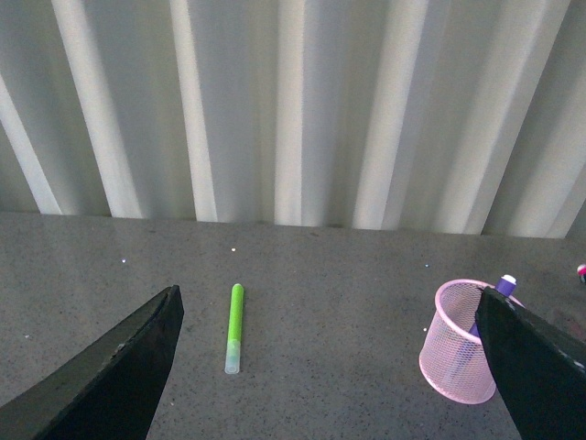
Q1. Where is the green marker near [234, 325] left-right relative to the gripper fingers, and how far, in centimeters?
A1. left by 8.0 centimeters

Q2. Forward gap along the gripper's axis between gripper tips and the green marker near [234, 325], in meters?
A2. 0.249 meters

